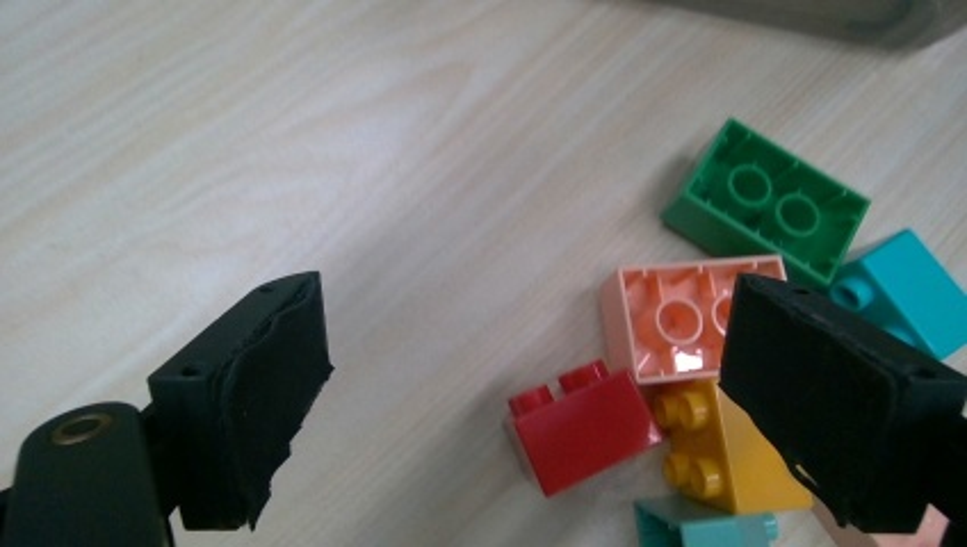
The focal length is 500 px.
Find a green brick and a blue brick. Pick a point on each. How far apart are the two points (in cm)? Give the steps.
Green brick: at (756, 206), depth: about 14.5 cm
Blue brick: at (895, 286), depth: about 13.1 cm
Offset in the image plane: about 3.8 cm
Depth offset = 14.5 - 13.1 = 1.4 cm
Total distance = sqrt(offset in the image plane^2 + depth offset^2) = sqrt(3.8^2 + 1.4^2) = 4.0 cm
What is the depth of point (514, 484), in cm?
14.3
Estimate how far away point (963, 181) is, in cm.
17.7
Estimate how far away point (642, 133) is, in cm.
17.6
